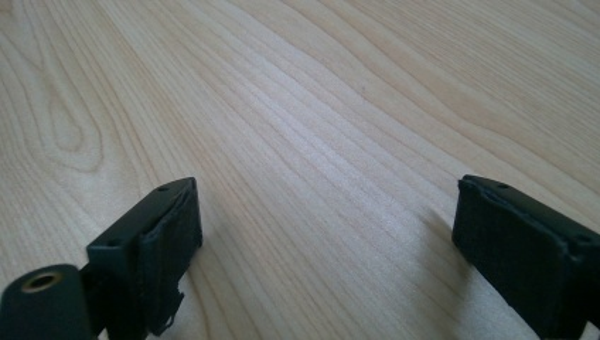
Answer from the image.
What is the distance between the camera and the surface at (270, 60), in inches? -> 5.5 inches
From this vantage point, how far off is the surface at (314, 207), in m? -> 0.107 metres
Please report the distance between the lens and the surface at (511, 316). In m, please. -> 0.091 metres
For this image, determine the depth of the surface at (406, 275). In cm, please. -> 9.6 centimetres
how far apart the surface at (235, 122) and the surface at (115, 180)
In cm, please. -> 4.9 centimetres
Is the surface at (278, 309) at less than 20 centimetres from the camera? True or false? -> True
